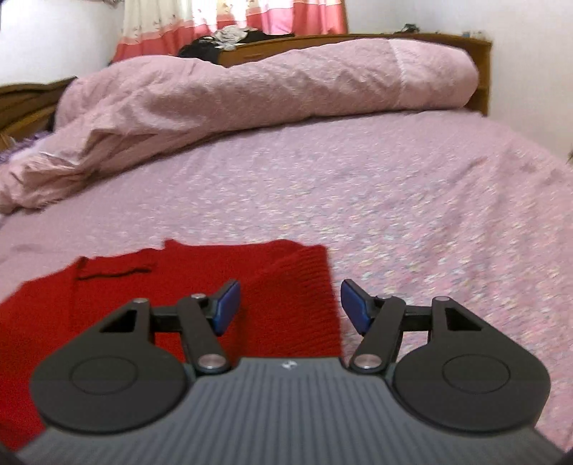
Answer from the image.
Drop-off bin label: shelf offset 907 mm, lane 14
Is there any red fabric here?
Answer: Yes, a red cloth lies in front of the gripper.
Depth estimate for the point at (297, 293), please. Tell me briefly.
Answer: 0.169 m from the camera.
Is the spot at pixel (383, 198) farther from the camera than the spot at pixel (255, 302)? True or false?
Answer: True.
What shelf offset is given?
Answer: The shelf offset given is 907 mm.
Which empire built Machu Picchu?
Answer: Machu Picchu was built by the Inca Empire.
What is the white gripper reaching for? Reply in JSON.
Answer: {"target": "red cloth", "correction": "the gripper is black, not white"}
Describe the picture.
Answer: A black two-fingered gripper reaches toward a crumpled cloth on a bed with a pale pinkish patterned cover and a wooden frame.
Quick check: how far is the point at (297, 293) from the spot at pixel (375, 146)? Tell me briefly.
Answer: They're about 0.323 m apart.
